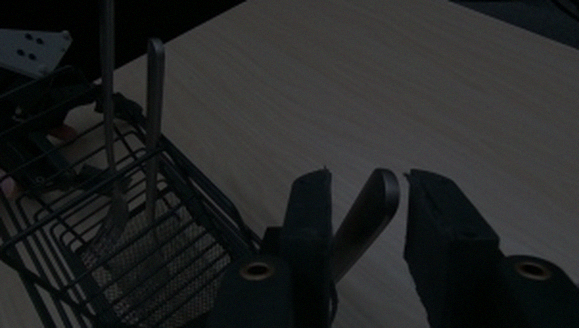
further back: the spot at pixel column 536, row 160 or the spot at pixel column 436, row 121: spot at pixel column 436, row 121
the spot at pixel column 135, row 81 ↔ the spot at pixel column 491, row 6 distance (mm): 1467
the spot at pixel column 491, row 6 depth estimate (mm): 1512
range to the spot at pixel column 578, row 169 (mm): 309
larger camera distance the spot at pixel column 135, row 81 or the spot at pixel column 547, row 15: spot at pixel column 547, row 15
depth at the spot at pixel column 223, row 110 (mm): 436
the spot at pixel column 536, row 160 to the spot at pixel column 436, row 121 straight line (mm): 90
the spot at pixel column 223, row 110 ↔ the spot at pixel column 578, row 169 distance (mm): 327
